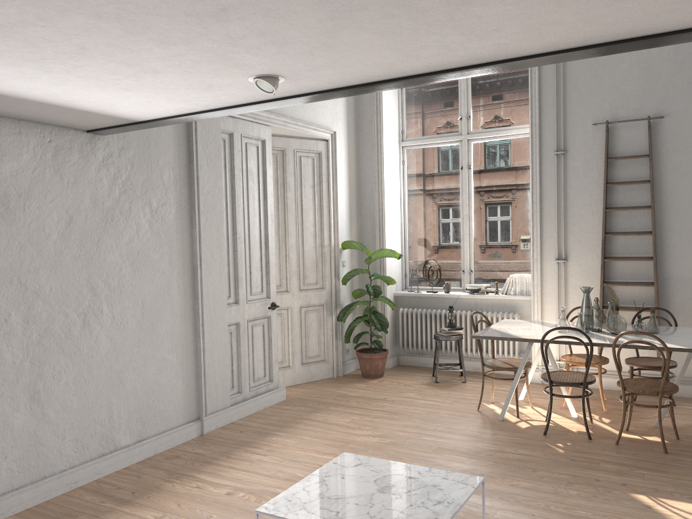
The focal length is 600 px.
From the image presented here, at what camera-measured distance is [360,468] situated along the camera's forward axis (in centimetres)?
330

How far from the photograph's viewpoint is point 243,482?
4.13 metres

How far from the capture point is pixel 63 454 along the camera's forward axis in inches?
160

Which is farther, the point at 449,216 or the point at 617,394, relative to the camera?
the point at 449,216

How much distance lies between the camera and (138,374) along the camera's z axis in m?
4.60

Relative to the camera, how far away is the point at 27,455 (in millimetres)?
3831

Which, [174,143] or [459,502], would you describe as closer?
[459,502]

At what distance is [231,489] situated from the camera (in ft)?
13.2

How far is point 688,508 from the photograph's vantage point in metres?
3.58

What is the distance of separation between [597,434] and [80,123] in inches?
180

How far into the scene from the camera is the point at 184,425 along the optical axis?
4998 millimetres

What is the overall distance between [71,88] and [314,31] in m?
1.49

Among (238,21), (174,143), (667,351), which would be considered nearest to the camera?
(238,21)

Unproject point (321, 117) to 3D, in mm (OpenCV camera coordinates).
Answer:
(-284, -1687, 6889)

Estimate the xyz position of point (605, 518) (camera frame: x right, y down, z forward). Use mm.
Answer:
(1508, 1474, 3477)

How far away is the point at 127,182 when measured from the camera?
4.51 m

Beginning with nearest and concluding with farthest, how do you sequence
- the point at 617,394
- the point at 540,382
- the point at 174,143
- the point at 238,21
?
the point at 238,21 < the point at 174,143 < the point at 617,394 < the point at 540,382

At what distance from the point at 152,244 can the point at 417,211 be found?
13.1 ft

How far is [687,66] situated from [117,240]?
17.9 feet

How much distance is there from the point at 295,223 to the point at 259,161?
1048 mm

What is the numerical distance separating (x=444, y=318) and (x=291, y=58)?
16.8 feet

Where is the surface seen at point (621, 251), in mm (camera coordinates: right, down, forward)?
(2841, -140, 6182)

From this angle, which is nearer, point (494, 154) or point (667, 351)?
point (667, 351)
